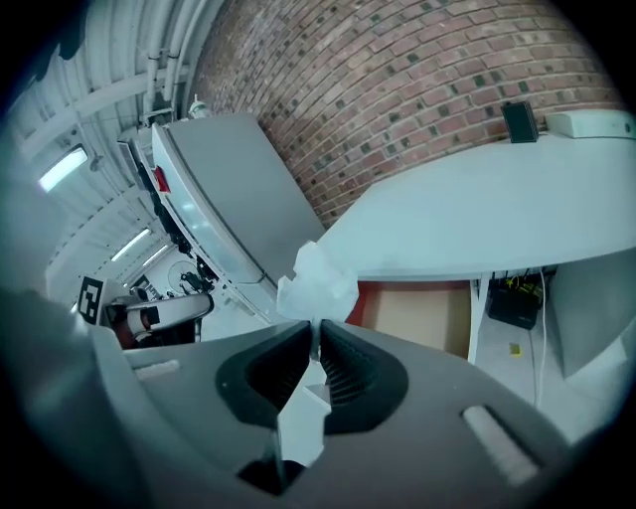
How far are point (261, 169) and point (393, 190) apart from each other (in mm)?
647

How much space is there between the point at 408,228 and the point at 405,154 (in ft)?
1.713

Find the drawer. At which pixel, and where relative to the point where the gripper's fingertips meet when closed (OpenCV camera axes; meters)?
(422,314), offset (0.272, 0.106, 0.204)

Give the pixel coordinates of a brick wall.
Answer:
[416,89]

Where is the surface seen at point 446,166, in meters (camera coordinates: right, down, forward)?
(0.427, -0.275, 0.360)

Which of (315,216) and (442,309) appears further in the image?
(315,216)

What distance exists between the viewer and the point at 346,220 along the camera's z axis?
1.525ft

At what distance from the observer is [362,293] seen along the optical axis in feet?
1.453

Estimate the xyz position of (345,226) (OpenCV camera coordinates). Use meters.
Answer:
(0.086, -0.072, 0.429)

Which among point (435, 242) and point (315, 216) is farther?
point (315, 216)

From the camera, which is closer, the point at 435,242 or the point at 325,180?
the point at 435,242

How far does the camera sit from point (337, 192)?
0.846 m

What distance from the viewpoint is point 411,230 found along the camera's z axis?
23.2cm

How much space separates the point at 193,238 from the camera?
0.870 meters

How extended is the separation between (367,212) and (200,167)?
26.92 inches

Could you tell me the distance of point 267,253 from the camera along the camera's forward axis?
67.2cm

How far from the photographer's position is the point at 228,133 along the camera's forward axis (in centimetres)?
59.1

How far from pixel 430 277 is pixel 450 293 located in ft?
0.795

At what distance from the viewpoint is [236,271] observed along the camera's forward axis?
0.704 metres
